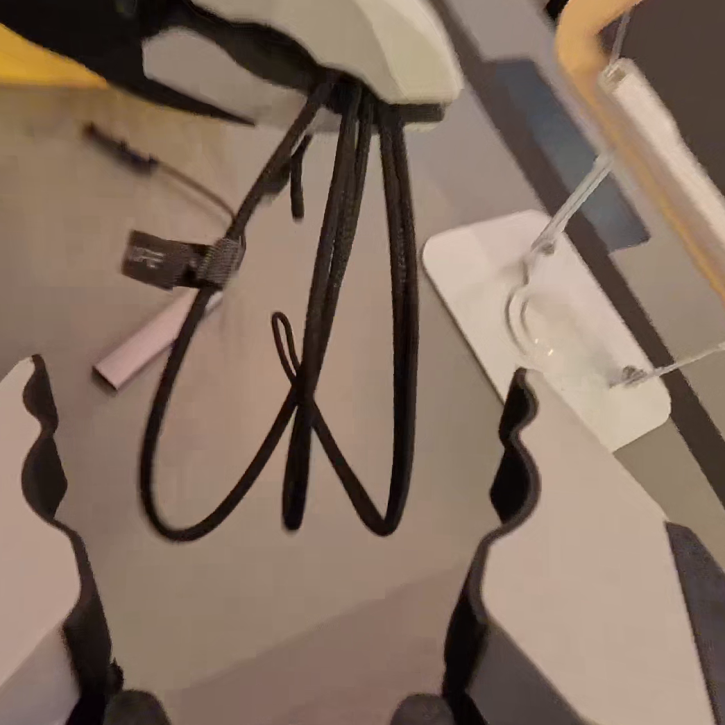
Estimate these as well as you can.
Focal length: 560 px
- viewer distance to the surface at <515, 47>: 705 millimeters
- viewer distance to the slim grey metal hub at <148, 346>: 353 millimeters
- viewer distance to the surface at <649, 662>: 68 millimeters
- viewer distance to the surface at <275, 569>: 332 millimeters
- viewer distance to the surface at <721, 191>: 359 millimeters
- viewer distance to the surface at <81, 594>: 64 millimeters
